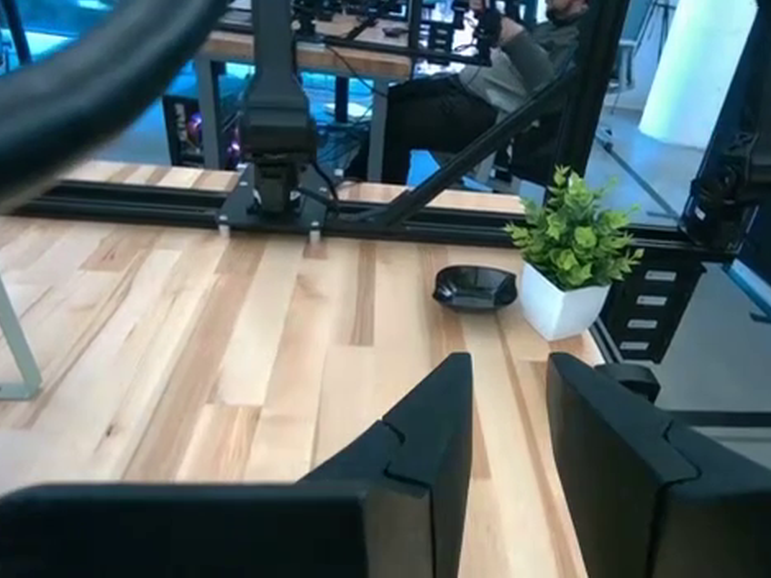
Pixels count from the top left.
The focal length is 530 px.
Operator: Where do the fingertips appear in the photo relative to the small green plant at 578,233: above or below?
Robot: below
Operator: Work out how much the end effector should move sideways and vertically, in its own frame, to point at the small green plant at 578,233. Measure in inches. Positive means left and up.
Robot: (-3.6, -2.5)
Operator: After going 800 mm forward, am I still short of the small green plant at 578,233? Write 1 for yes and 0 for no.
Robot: 0
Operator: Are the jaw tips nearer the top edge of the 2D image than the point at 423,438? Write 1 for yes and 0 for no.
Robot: 1
